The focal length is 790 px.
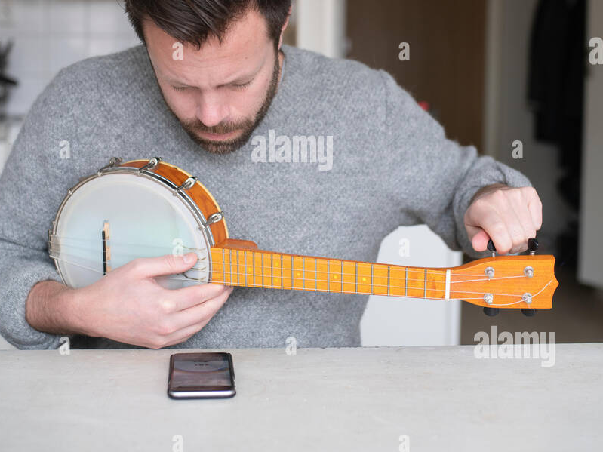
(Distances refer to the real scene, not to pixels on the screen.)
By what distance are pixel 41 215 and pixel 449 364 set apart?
702mm

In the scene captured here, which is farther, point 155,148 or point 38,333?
point 155,148

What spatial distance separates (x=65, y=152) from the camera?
1.30 metres

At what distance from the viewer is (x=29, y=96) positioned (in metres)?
3.36

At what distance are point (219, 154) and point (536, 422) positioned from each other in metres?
0.69

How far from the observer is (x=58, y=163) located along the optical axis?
1291mm

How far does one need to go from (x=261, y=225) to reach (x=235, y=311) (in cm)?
15

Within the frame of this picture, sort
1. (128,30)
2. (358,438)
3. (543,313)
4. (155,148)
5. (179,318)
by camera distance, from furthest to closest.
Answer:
1. (543,313)
2. (128,30)
3. (155,148)
4. (179,318)
5. (358,438)

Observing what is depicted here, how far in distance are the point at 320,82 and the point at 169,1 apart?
0.39 metres

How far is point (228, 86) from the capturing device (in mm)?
1142

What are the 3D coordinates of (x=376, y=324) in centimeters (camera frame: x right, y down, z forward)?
(21, 28, 224)

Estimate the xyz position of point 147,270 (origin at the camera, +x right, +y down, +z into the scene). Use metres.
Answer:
(-0.19, 0.06, 1.00)

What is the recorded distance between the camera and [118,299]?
997 mm

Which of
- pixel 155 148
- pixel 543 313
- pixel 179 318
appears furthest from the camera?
pixel 543 313

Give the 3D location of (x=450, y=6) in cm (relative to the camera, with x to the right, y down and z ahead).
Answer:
(94, -138, 494)

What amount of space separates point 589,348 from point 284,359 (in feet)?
1.28

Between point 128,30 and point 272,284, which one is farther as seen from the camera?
point 128,30

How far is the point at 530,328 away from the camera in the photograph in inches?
145

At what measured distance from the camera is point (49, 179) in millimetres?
1286

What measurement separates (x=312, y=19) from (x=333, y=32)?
10 centimetres

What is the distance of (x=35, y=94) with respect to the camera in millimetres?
3353

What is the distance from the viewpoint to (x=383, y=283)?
105cm

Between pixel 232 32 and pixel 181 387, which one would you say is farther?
pixel 232 32
